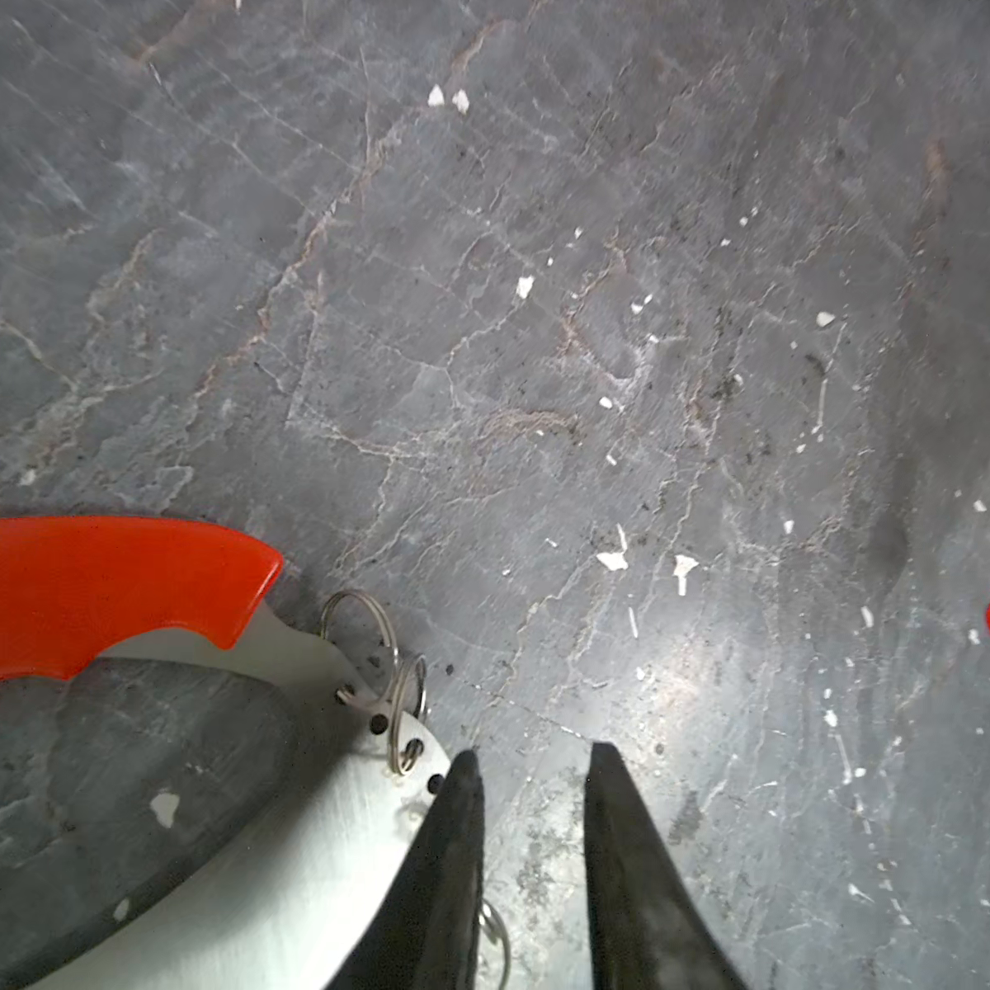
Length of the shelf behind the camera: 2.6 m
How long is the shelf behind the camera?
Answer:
The shelf is 2.6 m long.
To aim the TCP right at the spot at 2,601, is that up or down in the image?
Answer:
up
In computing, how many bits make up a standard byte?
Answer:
A standard byte is made up of eight bits.
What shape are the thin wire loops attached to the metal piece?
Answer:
They are round rings.
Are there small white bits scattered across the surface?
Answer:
Yes, many small white bits are scattered across it.
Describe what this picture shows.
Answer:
A curved metal tool with a red-orange handle and small wire rings lies on a grey, veined surface scattered with white flakes, with two dark gripper fingers at the bottom edge.
